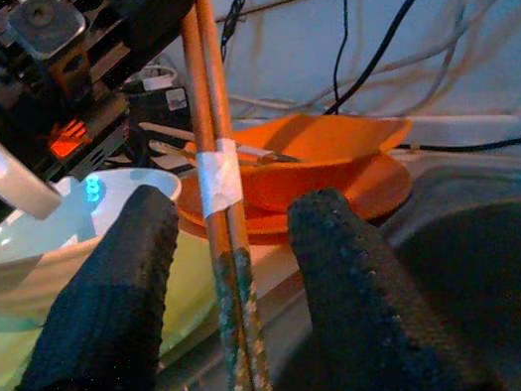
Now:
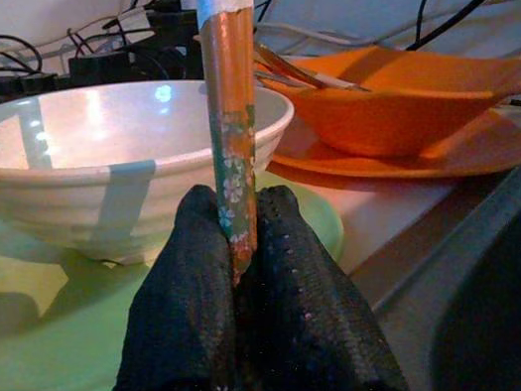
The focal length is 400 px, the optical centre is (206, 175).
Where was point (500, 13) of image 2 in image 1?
[399, 75]
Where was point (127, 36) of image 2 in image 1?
hidden
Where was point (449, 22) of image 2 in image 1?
[352, 89]
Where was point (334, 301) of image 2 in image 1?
on the gripper
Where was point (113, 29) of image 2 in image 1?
hidden
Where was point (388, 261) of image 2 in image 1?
[270, 304]
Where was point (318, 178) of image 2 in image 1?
hidden
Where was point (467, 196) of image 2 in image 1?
hidden
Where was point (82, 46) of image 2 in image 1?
hidden
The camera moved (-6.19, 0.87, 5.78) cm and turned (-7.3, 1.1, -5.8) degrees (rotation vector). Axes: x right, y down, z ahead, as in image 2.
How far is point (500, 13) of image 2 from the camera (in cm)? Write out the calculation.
Same point in image 1: (399, 75)
Lens distortion: small
Without the rotation = (399, 75) rotated by (7.3, -1.1, 5.8) degrees = (409, 41)
Shift in x = 409 − 500 = -91 px
Pixels from centre = 409 − 206 = 203 px
Depth = (focal length × move right − pixels from centre × move ahead) / shift = (400 × (-6.19) − 203 × 5.78) / (-91) = (-2476 − 1173.34) / (-91) = -3649.34 / (-91) = 40.1 cm
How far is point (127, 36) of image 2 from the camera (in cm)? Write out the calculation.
Same point in image 1: hidden, so can't triangulate
Estimated depth ≈ 61.5 cm
